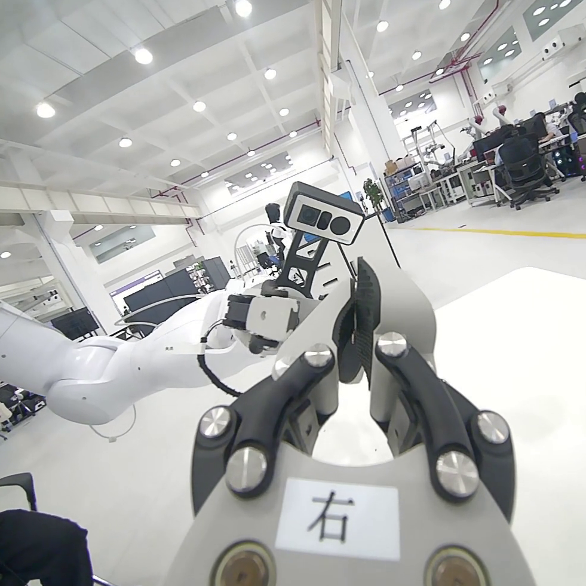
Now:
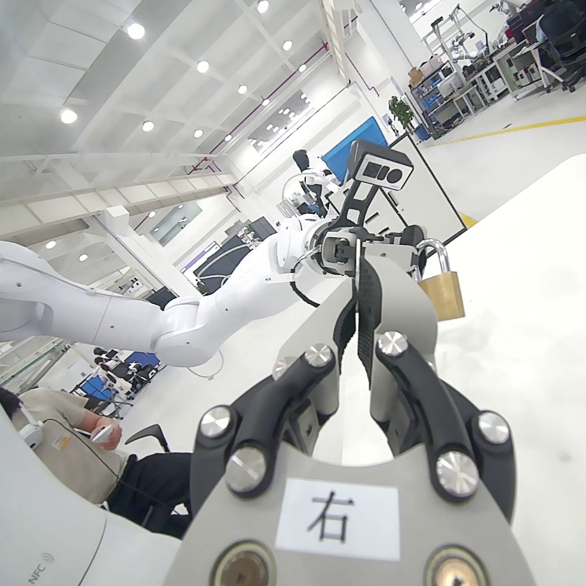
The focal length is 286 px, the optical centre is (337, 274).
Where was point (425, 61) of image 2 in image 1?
[400, 157]
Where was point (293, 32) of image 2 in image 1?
[291, 103]
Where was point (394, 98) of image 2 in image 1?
[369, 180]
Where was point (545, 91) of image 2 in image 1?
[495, 205]
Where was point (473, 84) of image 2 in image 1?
[437, 186]
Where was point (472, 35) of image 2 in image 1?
[442, 147]
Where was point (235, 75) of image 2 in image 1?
[228, 122]
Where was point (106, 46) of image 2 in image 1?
[108, 60]
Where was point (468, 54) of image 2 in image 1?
[437, 161]
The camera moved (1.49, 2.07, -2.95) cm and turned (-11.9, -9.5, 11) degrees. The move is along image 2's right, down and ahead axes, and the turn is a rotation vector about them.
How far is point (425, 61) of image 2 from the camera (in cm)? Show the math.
Same point in image 1: (400, 157)
Lens distortion: too large to triangulate
Depth by eye ≈ 494.5 cm
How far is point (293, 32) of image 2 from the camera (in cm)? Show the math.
Same point in image 1: (291, 103)
Lens distortion: too large to triangulate
Depth by eye ≈ 482.6 cm
